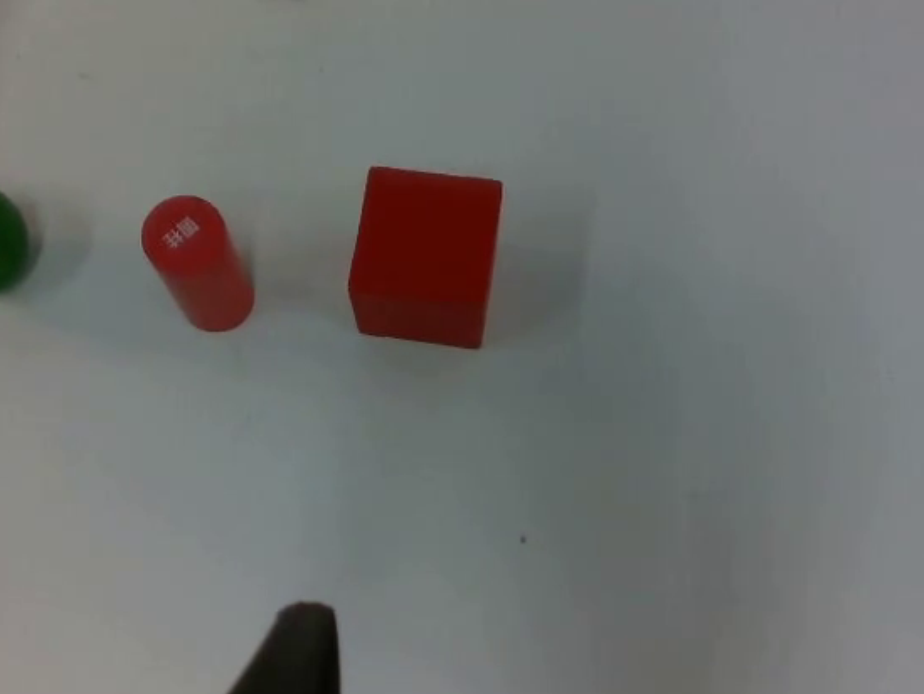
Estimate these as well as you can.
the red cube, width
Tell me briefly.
4.8 centimeters, roughly.
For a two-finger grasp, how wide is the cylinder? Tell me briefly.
About 2.7 centimeters.
